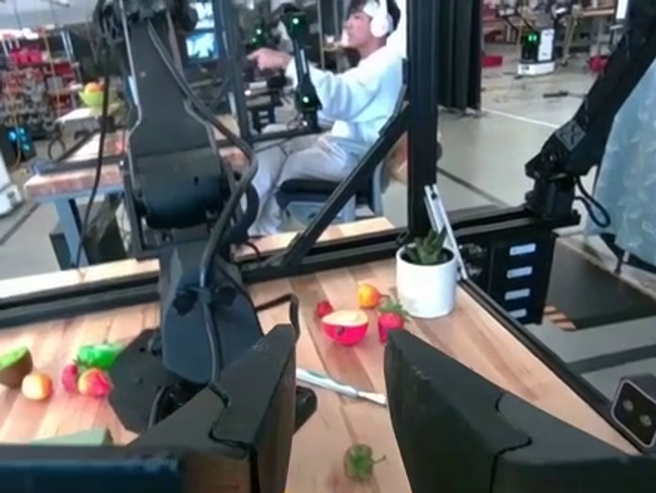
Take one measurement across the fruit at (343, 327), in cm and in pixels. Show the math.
Physical size ≈ 5.2 cm
Endpoints: (323, 327), (366, 327)
Apparent size = 366 - 323 = 43 px
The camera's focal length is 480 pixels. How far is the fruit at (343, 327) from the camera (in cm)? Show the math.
Depth = focal length * physical size / apparent size = 480 * 5.2 / 43 = 58.0 cm
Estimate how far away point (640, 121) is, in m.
2.047
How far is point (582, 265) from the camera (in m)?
2.450
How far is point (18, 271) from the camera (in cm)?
314.5
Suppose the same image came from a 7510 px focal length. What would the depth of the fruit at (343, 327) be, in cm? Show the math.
Depth = focal length * physical size / apparent size = 7510 * 5.2 / 43 = 908.2 cm
